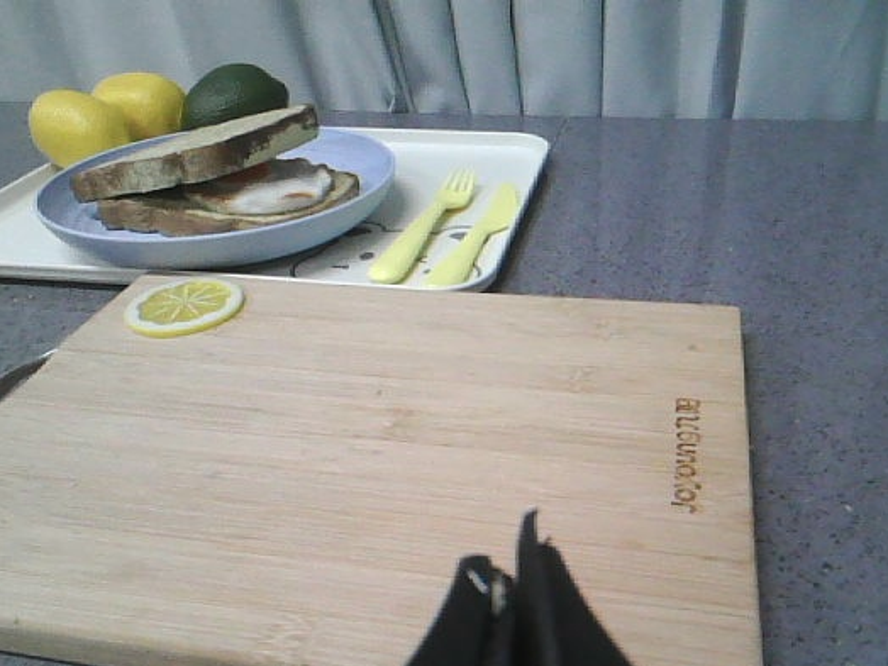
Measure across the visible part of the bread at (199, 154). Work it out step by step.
True size ~ 15.9 cm
Opposite edges: (71, 187), (318, 125)
Size in pixels = sqrt((318 - 71)**2 + (187 - 125)**2) = 255 px
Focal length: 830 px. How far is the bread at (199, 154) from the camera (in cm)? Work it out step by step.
Distance = focal length * true size / size in pixels = 830 * 15.9 / 255 = 51.8 cm
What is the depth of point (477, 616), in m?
0.09
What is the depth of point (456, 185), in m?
0.59
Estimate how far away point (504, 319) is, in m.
0.42
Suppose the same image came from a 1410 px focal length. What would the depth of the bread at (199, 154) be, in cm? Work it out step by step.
Distance = focal length * true size / size in pixels = 1410 * 15.9 / 255 = 87.9 cm
